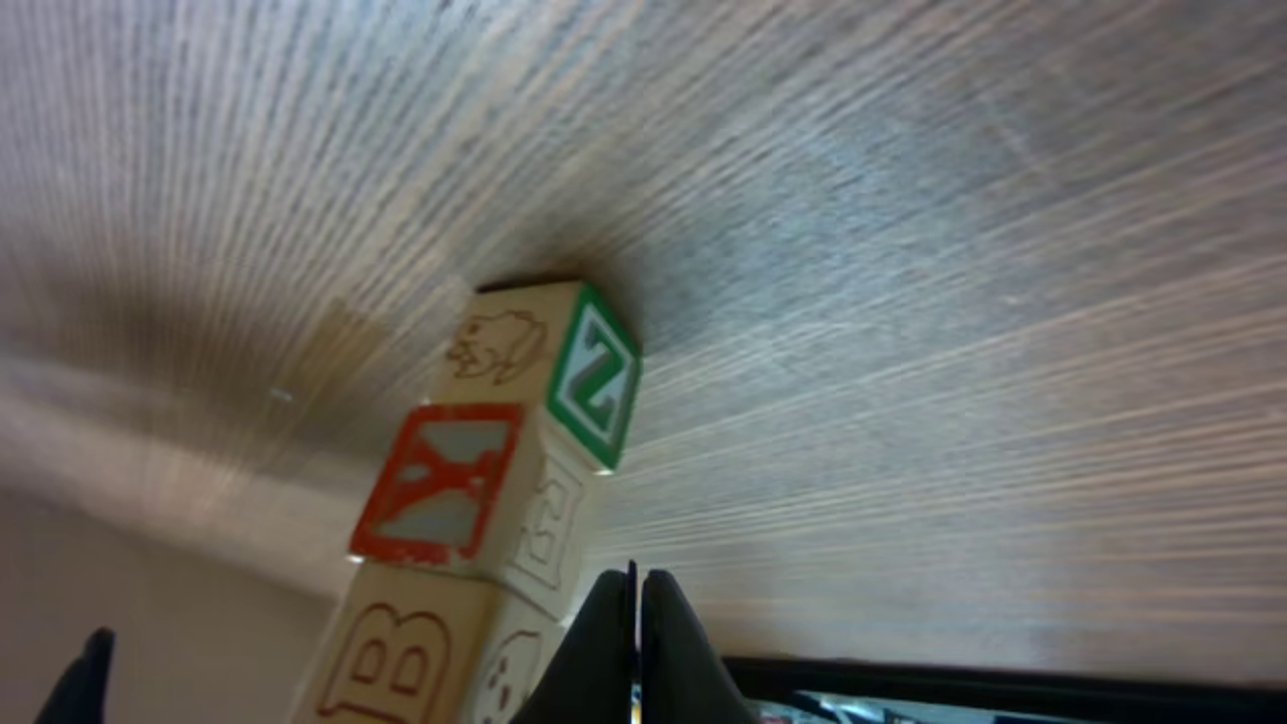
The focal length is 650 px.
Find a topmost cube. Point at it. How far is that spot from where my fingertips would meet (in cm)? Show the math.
Where the fingertips would meet: at (635, 600), depth: about 9.5 cm
Topmost cube: at (543, 350), depth: about 12.3 cm
Forward = object depth - fingertip depth = 12.3 - 9.5 = 2.8 cm
Right of the fingertips: about -1.7 cm
Down from the fingertips: about -3.7 cm
Straight-line distance = sqrt(forward^2 + right^2 + down^2) = sqrt(2.8^2 + (-1.7)^2 + (-3.7)^2) = 4.9 cm
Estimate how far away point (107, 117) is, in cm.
12.3
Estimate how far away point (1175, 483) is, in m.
0.146
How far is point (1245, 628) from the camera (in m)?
0.208
